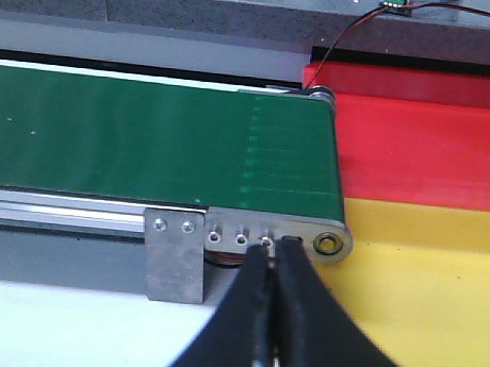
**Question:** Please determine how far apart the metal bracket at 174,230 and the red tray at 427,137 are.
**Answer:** 31.4 cm

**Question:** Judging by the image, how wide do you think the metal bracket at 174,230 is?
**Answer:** 3.2 cm

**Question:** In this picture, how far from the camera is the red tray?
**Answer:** 51.9 cm

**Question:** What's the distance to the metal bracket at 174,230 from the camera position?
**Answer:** 29.1 cm

